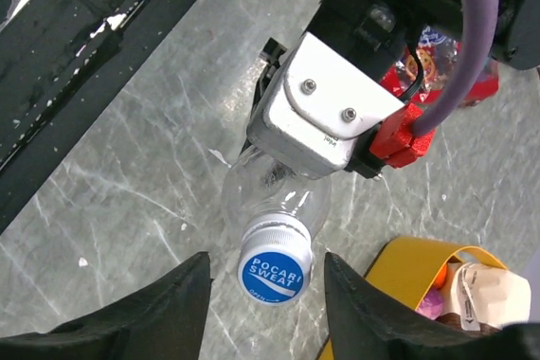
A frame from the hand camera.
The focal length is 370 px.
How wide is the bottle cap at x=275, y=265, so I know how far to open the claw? 1.1 inches
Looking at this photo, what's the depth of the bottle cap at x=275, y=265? 5.7 inches
